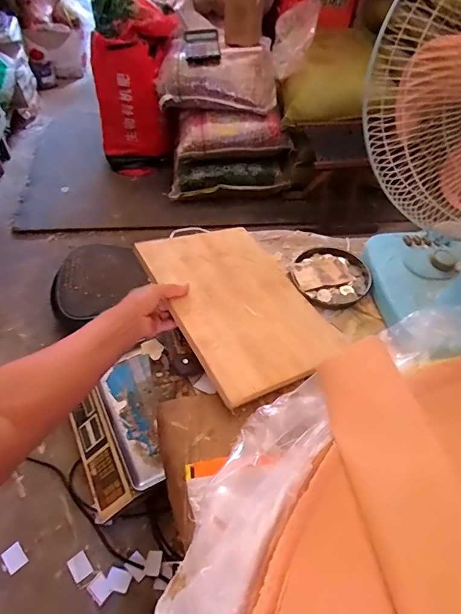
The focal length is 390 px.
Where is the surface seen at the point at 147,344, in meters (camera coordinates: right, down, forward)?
(-0.140, 0.063, 0.658)

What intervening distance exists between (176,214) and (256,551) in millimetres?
1426

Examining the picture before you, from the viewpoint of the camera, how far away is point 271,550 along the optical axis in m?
0.37

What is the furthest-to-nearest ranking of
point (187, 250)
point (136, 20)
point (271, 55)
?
point (271, 55) > point (136, 20) > point (187, 250)

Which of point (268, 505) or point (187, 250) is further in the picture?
point (187, 250)

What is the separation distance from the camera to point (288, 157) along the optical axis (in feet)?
4.93

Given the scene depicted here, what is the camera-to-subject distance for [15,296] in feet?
3.93

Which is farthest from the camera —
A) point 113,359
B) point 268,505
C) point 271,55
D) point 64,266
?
point 271,55

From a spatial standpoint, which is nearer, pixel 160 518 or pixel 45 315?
pixel 160 518

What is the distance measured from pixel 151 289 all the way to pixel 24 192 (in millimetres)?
1279

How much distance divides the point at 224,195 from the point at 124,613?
1346mm

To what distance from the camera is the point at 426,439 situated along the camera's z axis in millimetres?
436

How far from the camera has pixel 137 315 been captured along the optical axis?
0.51 meters

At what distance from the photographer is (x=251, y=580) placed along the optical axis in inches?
14.08

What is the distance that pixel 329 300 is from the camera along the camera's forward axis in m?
0.65

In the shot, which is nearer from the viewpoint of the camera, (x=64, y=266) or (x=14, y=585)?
(x=14, y=585)

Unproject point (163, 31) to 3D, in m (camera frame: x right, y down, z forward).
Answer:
(-0.229, -0.936, 1.329)

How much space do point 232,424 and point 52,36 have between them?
2.25m

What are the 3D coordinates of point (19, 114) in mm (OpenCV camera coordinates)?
(-956, -869, 1768)

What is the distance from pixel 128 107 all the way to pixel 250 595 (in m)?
1.53

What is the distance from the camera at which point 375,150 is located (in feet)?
1.84

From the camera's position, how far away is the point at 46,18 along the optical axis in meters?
1.92

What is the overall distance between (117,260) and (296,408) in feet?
2.67
